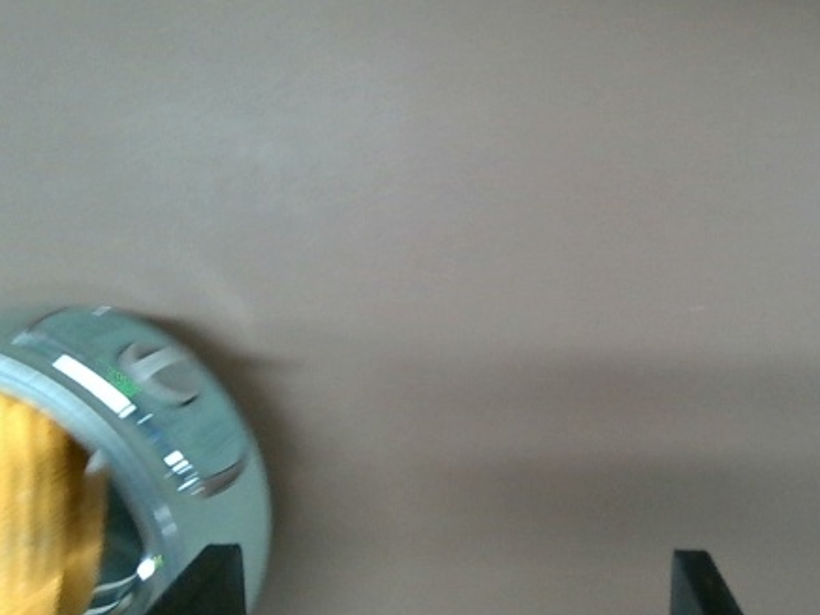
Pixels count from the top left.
Relative to where the hand is now, is the bumpy yellow corn near (x=21, y=497) left or right?
=> left
Along the approach vector, what's the offset from the TCP to the bumpy yellow corn near (x=21, y=497)?
=> 19.0 centimetres
